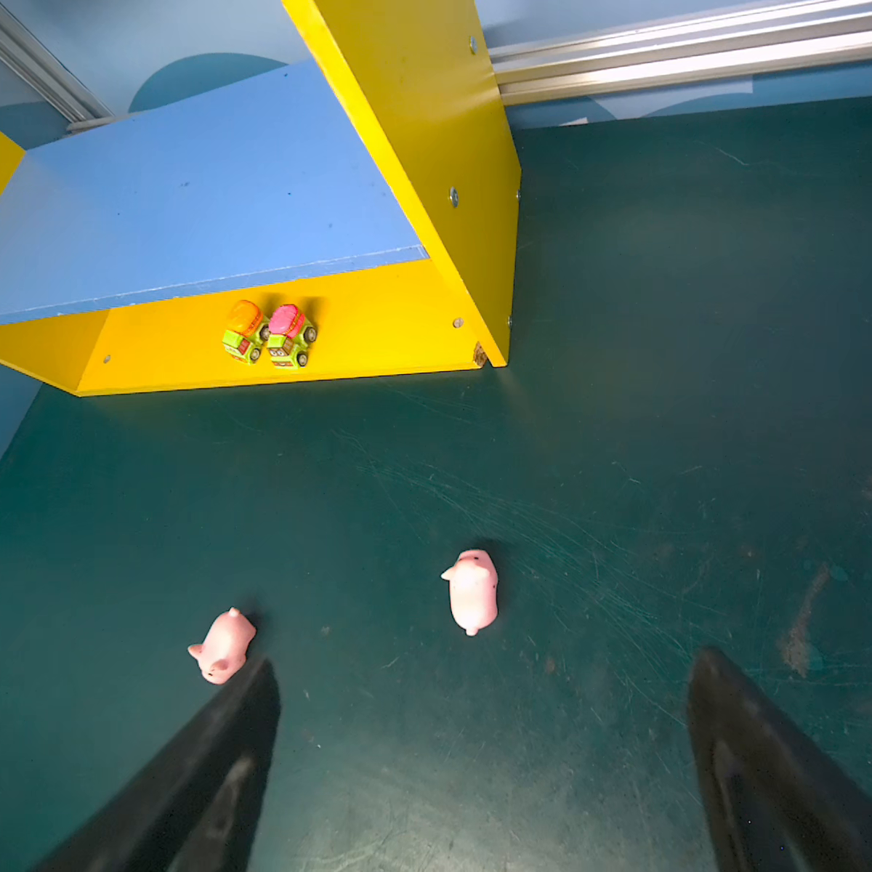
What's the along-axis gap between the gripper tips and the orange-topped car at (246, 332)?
14.6 inches
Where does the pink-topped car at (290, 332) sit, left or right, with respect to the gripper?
left
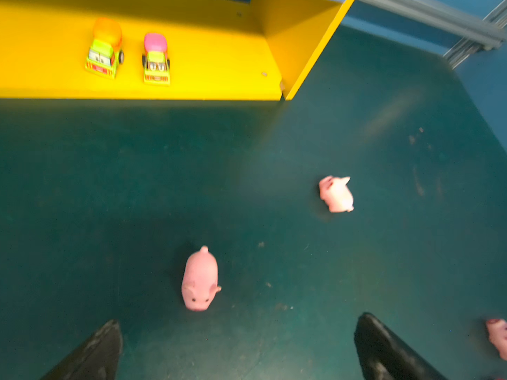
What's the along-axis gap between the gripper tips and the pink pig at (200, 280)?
3.3 inches
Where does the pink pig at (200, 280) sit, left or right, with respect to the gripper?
left
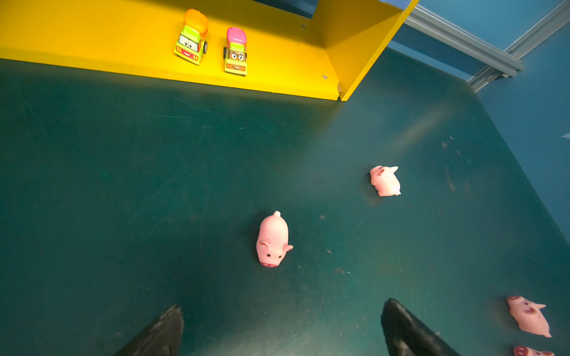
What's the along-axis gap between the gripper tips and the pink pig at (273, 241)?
3.4 inches
